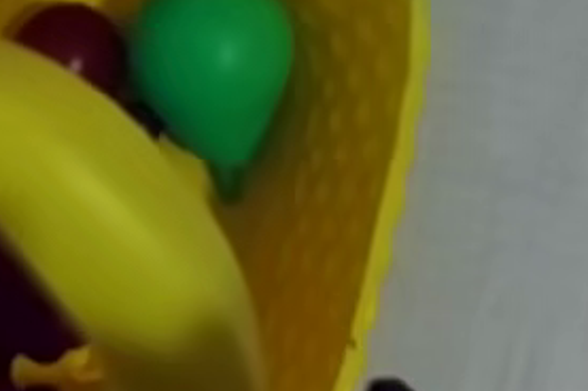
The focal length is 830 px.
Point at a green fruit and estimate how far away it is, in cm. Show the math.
Pixel: (211, 41)
Edge pixels: (132, 33), (277, 105)
Size in pixels = √((277 − 132)² + (105 − 33)²) = 162 px
True size ≈ 6.2 cm
Distance = focal length × true size ÷ size in pixels = 830 × 6.2 ÷ 162 = 31.8 cm
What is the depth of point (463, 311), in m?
0.38
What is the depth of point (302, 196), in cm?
31.6
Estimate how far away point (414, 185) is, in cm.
37.9
